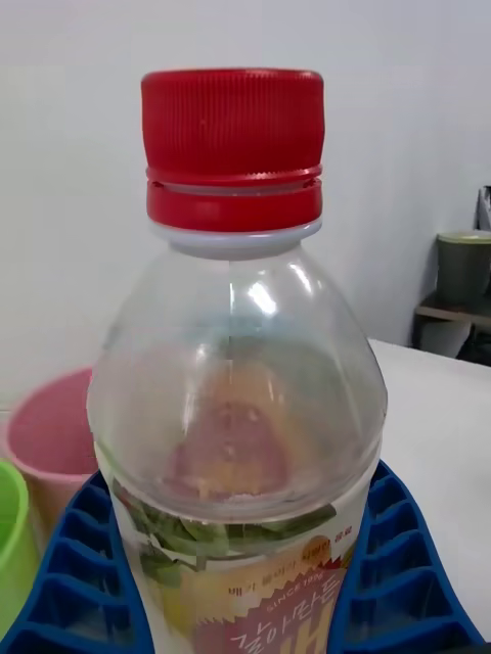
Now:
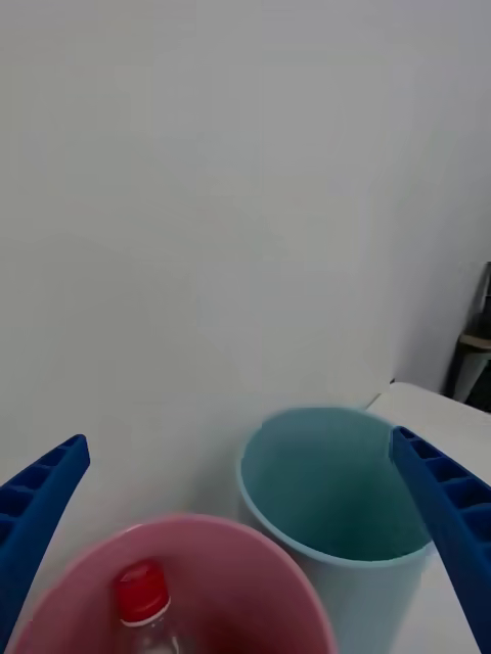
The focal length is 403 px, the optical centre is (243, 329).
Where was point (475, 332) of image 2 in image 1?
[433, 304]
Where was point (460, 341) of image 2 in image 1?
[417, 313]
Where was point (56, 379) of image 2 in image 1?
[36, 263]
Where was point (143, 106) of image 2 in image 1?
[82, 84]
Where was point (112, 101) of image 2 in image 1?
[60, 80]
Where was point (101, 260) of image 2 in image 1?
[62, 184]
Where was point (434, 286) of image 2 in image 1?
[370, 251]
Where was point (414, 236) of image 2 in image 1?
[336, 201]
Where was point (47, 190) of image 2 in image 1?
[23, 133]
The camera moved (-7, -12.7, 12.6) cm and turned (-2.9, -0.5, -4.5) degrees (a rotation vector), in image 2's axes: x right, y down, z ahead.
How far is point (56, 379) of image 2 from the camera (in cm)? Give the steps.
Match in image 1: (36, 263)
Lens distortion: small
With the camera's turn undone = (36, 263) rotated by (2.9, 0.5, 4.5) degrees = (45, 226)
Disparity in y = 226 - 379 = -153 px
Pixels from centre = 226 - 329 = -103 px
Depth = (focal length * move down - pixels from centre * move ahead) / disparity = (403 * (-12.7) - (-103) * 12.6) / (-153) = (-5118.1 - (-1297.8)) / (-153) = -3820.3 / (-153) = 25.0 cm
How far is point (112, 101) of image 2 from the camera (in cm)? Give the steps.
Match in image 1: (60, 80)
Lens distortion: small
With the camera's turn undone = (60, 80) rotated by (2.9, 0.5, 4.5) degrees = (79, 38)
Disparity in y = 38 - 101 = -63 px
Pixels from centre = 38 - 329 = -291 px
Depth = (focal length * move down - pixels from centre * move ahead) / disparity = (403 * (-12.7) - (-291) * 12.6) / (-63) = (-5118.1 - (-3666.6)) / (-63) = -1451.5 / (-63) = 23.0 cm
